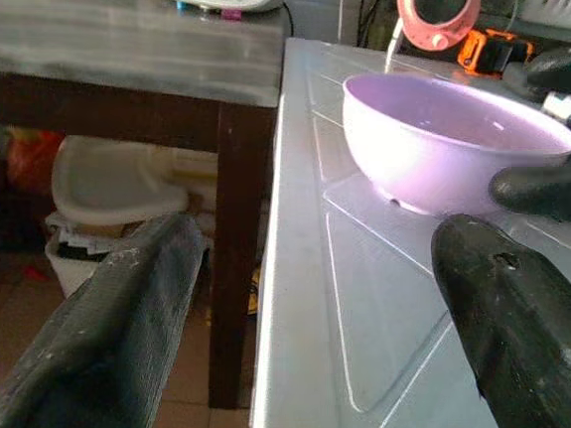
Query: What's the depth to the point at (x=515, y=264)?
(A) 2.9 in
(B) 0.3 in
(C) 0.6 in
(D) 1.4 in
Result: A
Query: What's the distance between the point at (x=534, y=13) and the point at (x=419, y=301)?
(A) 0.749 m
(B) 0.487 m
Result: A
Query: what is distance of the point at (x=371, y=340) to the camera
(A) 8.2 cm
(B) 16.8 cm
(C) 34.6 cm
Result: B
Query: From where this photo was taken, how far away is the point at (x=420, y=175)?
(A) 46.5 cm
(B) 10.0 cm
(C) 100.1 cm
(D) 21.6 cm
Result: D
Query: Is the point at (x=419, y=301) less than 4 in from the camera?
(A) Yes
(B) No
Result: B
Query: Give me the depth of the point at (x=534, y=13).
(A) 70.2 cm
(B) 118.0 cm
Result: A
